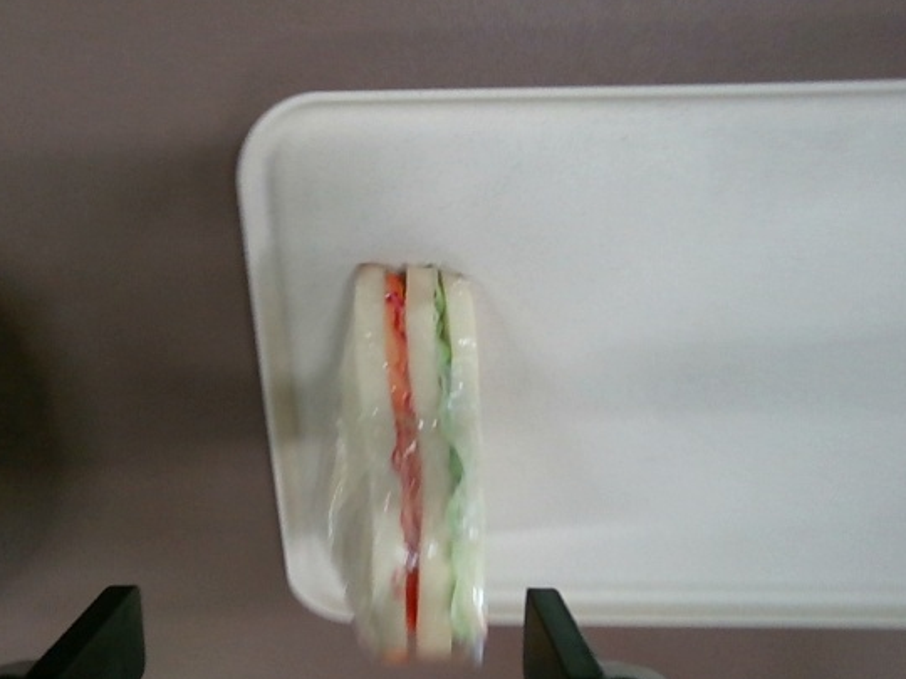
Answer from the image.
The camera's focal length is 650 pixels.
| offset to the sandwich at (415, 478), gripper frame (inches; positive means right and up and forward) | 0.9, 0.2, 3.2 |
